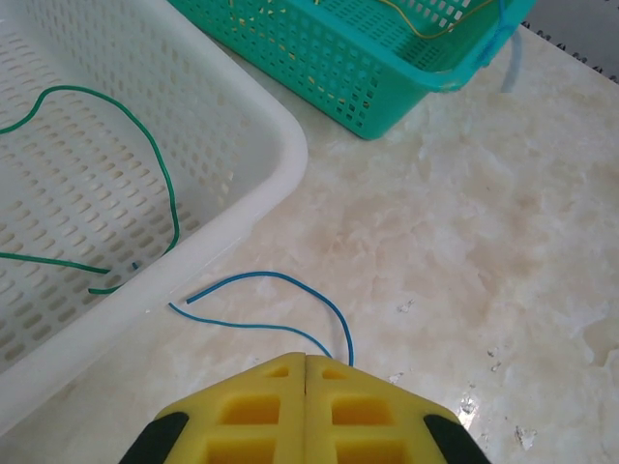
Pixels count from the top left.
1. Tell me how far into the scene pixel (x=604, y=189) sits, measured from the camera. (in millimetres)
Depth: 377 millimetres.
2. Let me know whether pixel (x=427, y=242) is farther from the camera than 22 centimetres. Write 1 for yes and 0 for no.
1
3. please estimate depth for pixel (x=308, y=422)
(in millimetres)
Close to 62 millimetres.
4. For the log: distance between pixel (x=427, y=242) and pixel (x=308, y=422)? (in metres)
I get 0.268 metres.
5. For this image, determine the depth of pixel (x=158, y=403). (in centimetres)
It's roughly 22.3 centimetres from the lens.
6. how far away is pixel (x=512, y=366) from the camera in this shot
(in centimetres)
About 27.4 centimetres.
